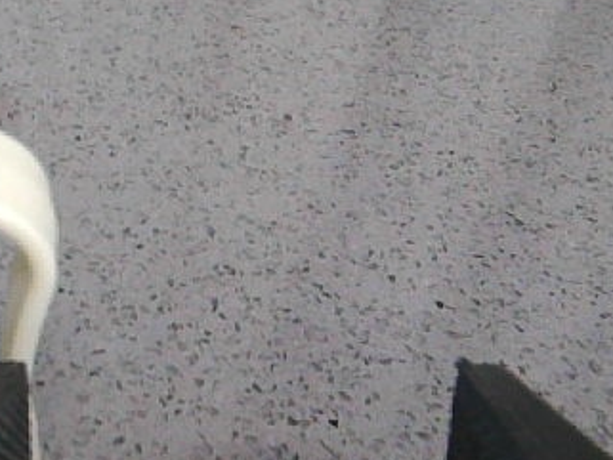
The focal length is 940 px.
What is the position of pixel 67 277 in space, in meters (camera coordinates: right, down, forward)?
(-0.057, 0.011, 0.220)

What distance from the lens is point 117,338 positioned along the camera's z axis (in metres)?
0.208

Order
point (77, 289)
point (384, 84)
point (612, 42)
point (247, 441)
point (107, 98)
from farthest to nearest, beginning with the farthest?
point (612, 42) > point (384, 84) > point (107, 98) > point (77, 289) > point (247, 441)

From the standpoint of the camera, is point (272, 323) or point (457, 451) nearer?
point (457, 451)

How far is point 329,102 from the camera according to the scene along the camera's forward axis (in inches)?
12.21

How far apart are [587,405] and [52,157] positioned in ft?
0.494

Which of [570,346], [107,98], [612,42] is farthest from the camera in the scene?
[612,42]

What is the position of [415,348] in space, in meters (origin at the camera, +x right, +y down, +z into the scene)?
(0.026, 0.028, 0.227)

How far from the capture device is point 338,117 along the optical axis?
304 mm

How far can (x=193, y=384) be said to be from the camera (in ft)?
0.665

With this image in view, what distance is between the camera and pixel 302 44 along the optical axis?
1.109ft

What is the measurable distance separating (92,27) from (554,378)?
190 mm

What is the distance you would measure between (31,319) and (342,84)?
0.214m

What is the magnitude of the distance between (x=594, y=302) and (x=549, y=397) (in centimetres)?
4.2

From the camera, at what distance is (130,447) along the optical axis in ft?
0.614

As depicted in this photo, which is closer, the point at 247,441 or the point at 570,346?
the point at 247,441

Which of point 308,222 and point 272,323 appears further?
point 308,222

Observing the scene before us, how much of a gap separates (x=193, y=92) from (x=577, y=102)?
141mm

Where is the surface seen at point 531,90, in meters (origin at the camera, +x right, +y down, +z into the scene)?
(0.081, -0.050, 0.345)

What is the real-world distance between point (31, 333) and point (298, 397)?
9.3 centimetres

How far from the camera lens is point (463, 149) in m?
0.303

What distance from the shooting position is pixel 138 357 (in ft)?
0.673

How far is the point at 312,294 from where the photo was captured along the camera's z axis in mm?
233
